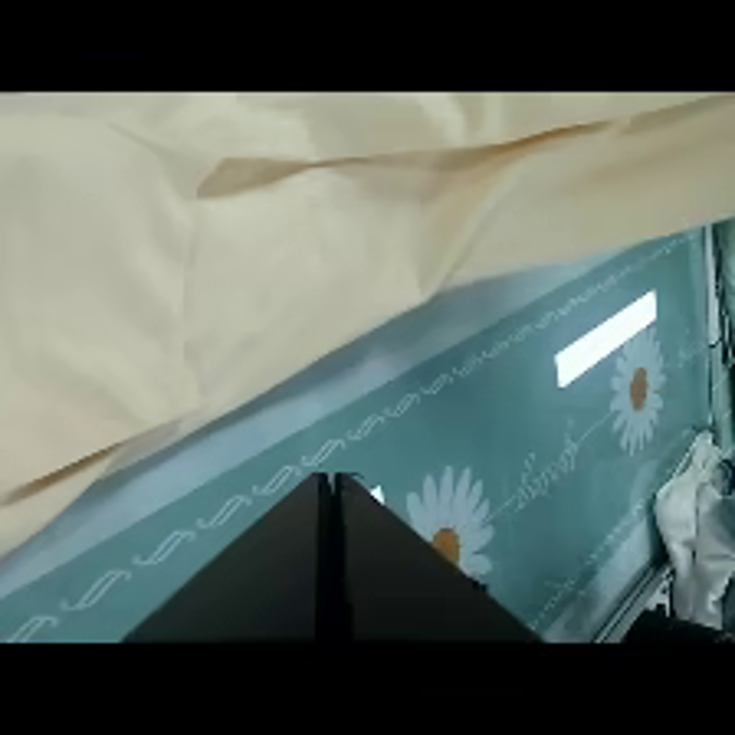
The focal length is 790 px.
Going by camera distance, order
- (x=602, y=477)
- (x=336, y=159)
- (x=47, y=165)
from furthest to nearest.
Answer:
(x=602, y=477), (x=336, y=159), (x=47, y=165)

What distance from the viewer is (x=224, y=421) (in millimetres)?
376

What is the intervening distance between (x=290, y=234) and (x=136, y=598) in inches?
7.39

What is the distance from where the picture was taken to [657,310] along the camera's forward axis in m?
0.735

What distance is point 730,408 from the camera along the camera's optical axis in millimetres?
895

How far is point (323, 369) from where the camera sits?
0.422 metres

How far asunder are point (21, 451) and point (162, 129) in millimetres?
146

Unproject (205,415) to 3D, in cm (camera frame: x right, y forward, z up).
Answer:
(-6.4, 36.7, -1.6)

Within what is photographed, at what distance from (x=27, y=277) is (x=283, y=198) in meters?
0.137

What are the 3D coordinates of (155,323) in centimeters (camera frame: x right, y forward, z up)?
(-8.1, 34.4, 2.5)

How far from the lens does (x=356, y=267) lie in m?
0.431

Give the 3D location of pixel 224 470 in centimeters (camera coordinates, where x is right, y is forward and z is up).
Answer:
(-5.6, 37.9, -4.4)

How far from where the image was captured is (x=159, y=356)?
0.346m

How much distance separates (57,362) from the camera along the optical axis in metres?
0.312

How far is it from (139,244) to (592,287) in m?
0.417

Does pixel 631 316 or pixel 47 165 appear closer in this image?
pixel 47 165

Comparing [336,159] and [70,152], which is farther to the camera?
[336,159]

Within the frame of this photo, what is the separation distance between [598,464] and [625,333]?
11.8 cm

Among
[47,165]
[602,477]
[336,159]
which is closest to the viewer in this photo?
[47,165]

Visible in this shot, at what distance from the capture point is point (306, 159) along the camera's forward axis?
1.306ft

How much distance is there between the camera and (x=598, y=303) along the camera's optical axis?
0.645 meters

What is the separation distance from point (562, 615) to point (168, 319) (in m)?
0.442
